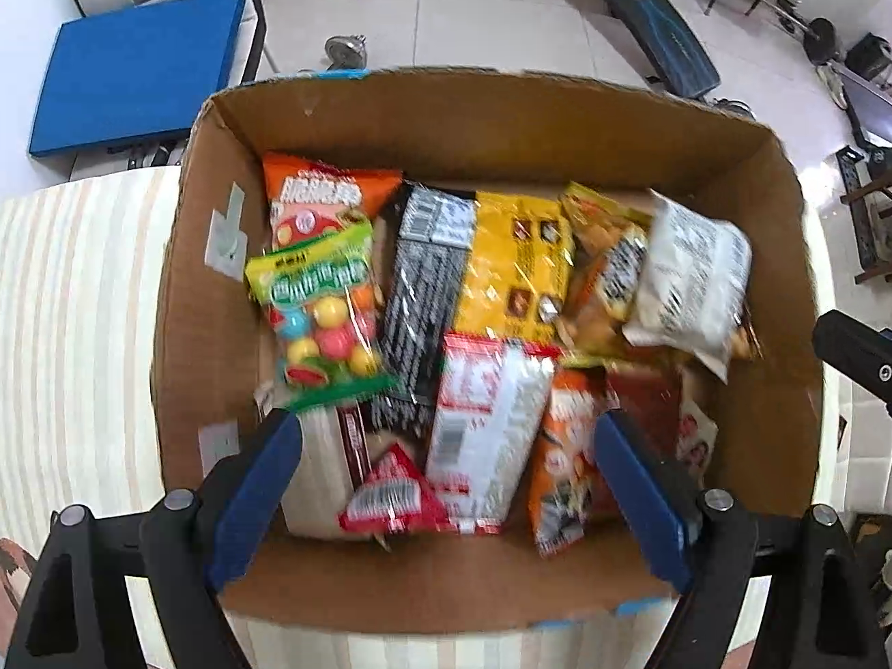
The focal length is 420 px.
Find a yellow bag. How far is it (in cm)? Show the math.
Pixel: (515, 263)
Edges: (468, 259), (570, 278)
Span in the image = sqrt((570 - 468)^2 + (278 - 259)^2) = 104 px
True span: about 6.3 cm
Distance from the camera = focal length * true span / span in the image = 420 * 6.3 / 104 = 25.4 cm
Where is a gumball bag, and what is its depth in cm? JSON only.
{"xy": [324, 311], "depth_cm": 20.3}
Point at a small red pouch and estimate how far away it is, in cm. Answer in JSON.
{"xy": [392, 499], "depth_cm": 19.1}
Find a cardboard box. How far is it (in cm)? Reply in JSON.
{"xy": [512, 120], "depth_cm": 20.8}
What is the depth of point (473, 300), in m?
0.230
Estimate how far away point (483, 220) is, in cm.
24.4
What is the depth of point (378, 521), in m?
0.185
